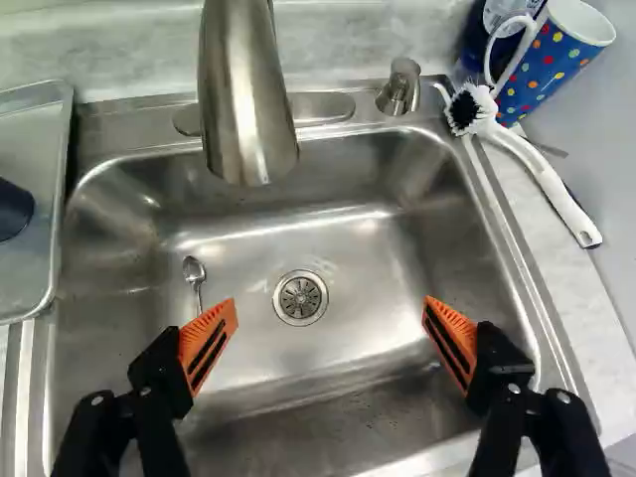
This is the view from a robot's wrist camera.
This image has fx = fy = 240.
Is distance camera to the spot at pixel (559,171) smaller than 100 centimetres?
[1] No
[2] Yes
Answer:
2
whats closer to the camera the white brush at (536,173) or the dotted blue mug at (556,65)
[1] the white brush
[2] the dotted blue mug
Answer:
2
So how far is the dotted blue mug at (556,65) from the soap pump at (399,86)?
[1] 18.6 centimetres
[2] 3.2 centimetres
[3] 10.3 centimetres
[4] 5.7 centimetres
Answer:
1
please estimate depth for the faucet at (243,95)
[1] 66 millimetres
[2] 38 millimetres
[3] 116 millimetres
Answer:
3
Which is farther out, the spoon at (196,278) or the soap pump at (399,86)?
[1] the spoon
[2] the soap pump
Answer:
1
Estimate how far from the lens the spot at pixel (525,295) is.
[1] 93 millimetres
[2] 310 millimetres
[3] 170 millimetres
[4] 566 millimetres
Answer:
2
